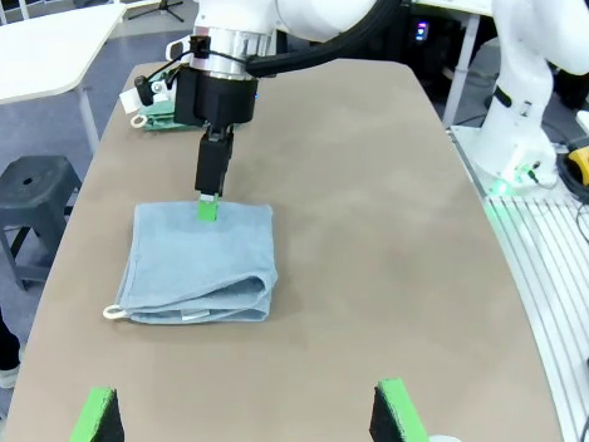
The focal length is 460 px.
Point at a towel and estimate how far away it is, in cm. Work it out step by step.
Pixel: (195, 271)
Opposite edges: (127, 263), (274, 263)
Span in pixels = 274 − 127 = 147 px
Real span ≈ 18.0 cm
Distance = focal length × real span ÷ span in pixels = 460 × 18.0 ÷ 147 = 56.3 cm
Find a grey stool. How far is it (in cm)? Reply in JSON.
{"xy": [28, 199], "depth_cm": 133.0}
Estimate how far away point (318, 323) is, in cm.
49.4
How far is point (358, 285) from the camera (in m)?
0.526
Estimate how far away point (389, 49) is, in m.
1.775
